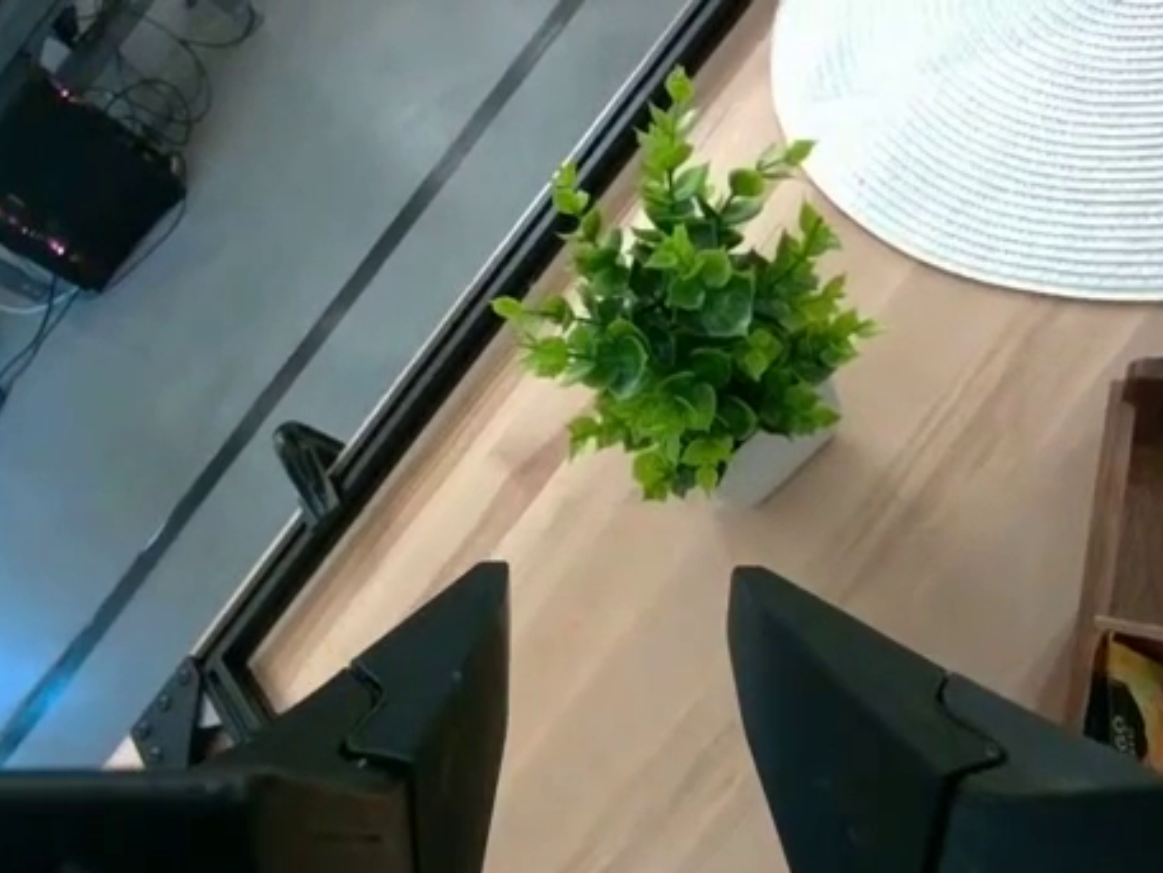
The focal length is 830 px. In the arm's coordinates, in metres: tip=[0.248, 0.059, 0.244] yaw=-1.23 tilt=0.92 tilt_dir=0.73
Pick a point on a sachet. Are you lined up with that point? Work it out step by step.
Sachet: pixel (1143, 713)
Spot straight below the gripper: (886, 790)
Gap right in the picture ≈ 0.077 m
Gap up in the picture ≈ 0.009 m
Picture right, in the arm's axes = (cos(yaw), sin(yaw)) = (cos(-1.23), sin(-1.23)) = (0.334, -0.942)
Picture up, in the arm's axes = (-sin(yaw), cos(yaw)) = (0.942, 0.334)
Move = gap right × picture right + gap up × picture up = 0.077 × (0.334, -0.942) + 0.009 × (0.942, 0.334) = (0.034, -0.070) m
Goal = tip + move = (0.248, 0.059) + (0.034, -0.070) = (0.282, -0.011) m
Length of the move = √(0.034² + (-0.070)²) = 0.078 m
Lined up (within 0.02 m)? 0.078 ≥ 0.02, so no
